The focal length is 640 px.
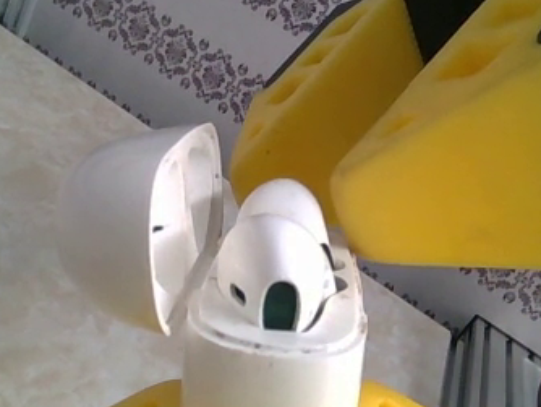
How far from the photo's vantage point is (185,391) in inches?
2.77

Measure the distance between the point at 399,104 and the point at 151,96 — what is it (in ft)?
2.531

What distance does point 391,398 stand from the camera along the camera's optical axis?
82 mm

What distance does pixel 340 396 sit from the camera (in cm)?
6.8

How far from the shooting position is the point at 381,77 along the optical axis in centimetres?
14.6

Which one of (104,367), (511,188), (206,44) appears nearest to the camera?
(511,188)

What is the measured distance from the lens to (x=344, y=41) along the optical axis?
143 mm

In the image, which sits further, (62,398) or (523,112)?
(62,398)

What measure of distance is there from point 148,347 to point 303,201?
41.2 centimetres

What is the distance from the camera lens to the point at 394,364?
0.607 meters

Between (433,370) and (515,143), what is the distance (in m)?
0.588

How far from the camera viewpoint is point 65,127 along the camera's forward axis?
668mm

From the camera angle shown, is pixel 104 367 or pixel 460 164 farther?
pixel 104 367

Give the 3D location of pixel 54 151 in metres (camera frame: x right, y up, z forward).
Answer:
(-0.212, 0.051, 0.621)

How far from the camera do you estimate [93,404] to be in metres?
0.404

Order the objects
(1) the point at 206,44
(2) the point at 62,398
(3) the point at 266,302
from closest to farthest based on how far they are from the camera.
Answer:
(3) the point at 266,302
(2) the point at 62,398
(1) the point at 206,44

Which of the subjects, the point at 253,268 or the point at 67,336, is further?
the point at 67,336

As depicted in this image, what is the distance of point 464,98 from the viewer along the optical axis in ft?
0.286

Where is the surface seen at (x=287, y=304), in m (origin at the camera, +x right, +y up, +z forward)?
(0.002, -0.010, 0.067)

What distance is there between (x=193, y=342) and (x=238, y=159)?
0.066m

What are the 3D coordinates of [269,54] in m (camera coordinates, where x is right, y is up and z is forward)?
(-0.001, 0.181, 0.770)

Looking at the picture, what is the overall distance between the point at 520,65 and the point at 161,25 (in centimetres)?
77.2
